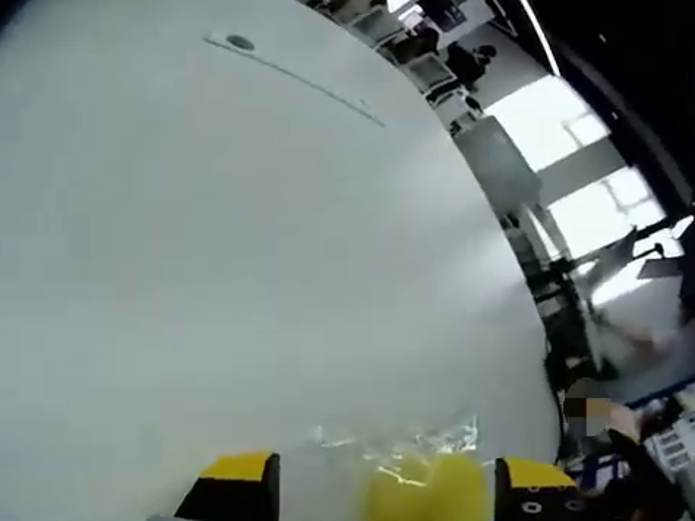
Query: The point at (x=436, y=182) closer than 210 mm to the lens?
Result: no
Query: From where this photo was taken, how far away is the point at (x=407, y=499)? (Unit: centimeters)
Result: 11.4
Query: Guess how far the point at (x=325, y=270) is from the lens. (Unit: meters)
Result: 0.203
